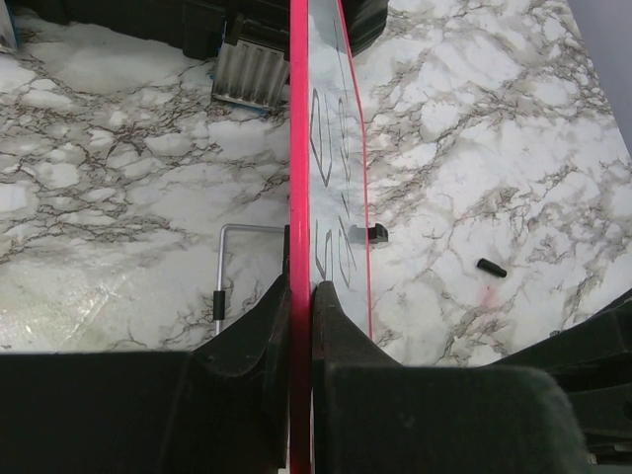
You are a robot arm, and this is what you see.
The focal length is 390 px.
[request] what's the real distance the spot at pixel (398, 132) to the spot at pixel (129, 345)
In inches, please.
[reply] 14.4 inches
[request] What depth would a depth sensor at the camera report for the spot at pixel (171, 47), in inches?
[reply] 14.8 inches
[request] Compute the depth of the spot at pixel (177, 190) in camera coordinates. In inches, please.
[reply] 13.9 inches
